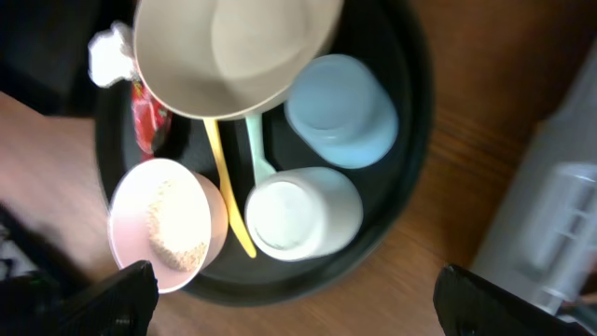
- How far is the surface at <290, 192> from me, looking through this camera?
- 7.6 in
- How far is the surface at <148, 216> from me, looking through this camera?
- 12.6 in
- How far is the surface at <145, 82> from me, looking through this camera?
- 10.9 in
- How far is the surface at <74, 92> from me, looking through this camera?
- 14.1 in
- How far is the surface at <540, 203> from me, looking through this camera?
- 6.6 in
